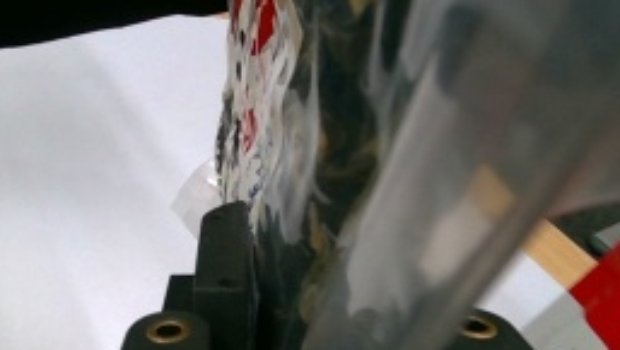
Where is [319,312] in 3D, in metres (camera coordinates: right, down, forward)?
(0.001, 0.020, 0.076)

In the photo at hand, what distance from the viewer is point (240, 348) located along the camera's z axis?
0.078m

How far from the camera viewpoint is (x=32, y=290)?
1.173 ft

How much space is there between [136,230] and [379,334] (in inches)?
14.87

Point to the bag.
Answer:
[358, 100]

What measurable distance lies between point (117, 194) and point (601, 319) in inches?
14.01

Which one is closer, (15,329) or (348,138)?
(348,138)

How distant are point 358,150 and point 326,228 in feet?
0.042

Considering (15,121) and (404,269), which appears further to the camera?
(15,121)

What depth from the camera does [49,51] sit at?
57.2 centimetres

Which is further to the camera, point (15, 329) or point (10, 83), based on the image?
point (10, 83)

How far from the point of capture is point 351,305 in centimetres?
7.2

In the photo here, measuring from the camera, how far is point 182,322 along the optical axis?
73 millimetres

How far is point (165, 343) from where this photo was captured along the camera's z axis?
2.67 inches

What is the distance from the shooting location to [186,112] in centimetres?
53.4

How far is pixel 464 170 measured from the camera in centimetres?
6.5

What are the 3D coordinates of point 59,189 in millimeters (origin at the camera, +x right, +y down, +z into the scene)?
(-216, 12, 429)

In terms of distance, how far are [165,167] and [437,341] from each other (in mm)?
429
